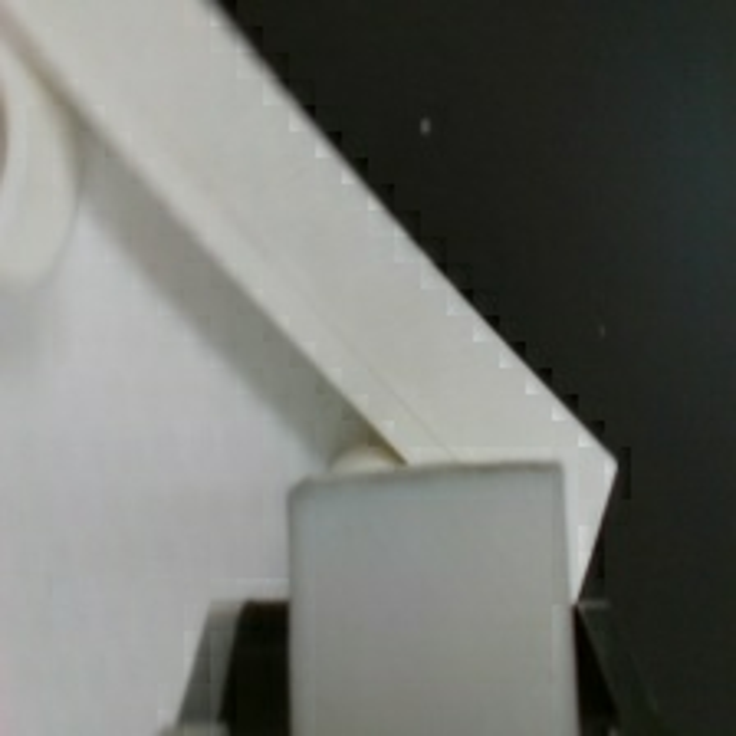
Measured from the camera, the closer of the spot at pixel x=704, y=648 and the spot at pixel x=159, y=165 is the spot at pixel x=159, y=165.
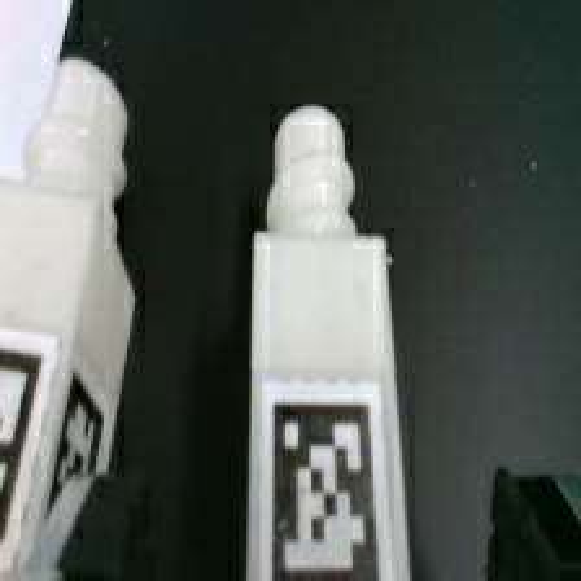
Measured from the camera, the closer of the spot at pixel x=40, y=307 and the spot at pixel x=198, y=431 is the spot at pixel x=40, y=307.
